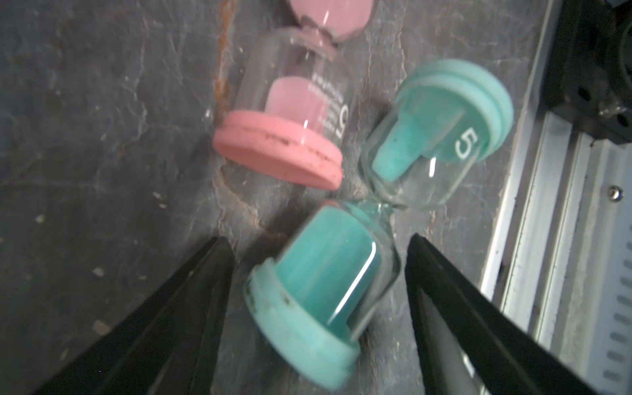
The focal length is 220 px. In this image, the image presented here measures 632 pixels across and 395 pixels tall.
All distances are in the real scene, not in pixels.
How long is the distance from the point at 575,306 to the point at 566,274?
17 millimetres

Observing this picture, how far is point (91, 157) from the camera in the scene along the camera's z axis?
0.092 metres

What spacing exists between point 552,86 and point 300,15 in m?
0.172

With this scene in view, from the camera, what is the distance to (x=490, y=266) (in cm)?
12.8

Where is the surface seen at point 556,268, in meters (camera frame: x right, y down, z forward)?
(0.151, 0.046, 0.139)

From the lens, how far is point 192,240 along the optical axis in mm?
95

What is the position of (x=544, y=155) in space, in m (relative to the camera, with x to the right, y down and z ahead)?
(0.154, -0.022, 0.148)

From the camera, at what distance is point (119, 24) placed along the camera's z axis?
0.309 ft

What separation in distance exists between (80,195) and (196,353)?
0.076 metres

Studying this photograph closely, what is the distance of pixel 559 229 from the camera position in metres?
0.142

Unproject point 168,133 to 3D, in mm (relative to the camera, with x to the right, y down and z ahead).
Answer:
(-65, -24, 98)

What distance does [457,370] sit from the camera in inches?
2.65

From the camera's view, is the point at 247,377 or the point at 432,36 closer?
the point at 247,377

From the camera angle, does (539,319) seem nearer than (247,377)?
No

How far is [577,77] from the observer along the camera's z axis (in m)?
0.143

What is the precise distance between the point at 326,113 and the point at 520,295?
0.500 ft

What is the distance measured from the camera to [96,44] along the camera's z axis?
3.64 inches

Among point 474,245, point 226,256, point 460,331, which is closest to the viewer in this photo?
point 460,331

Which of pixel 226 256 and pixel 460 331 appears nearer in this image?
pixel 460 331

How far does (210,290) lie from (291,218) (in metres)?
0.042

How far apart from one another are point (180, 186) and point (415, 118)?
0.342ft

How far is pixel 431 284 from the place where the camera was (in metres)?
0.077

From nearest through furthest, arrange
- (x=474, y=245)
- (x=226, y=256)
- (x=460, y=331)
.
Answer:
(x=460, y=331)
(x=226, y=256)
(x=474, y=245)
